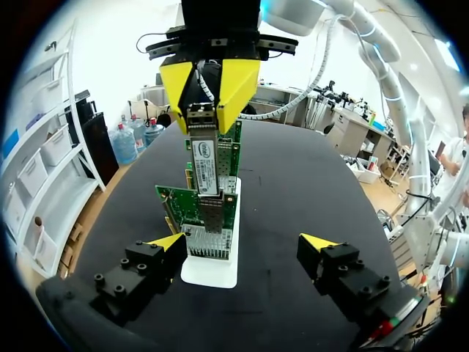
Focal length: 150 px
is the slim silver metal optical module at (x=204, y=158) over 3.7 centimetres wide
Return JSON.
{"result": false}
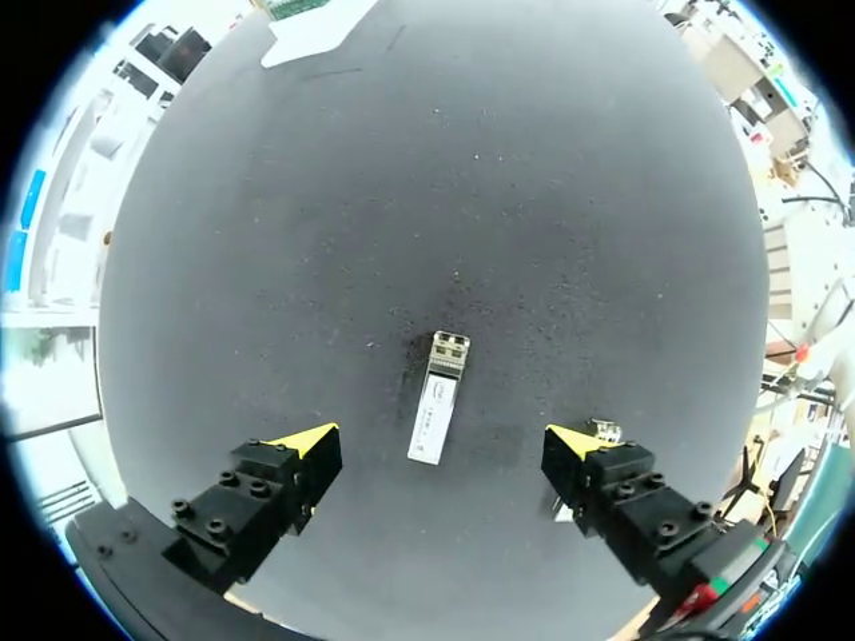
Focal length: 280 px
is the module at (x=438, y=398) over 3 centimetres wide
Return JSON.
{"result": false}
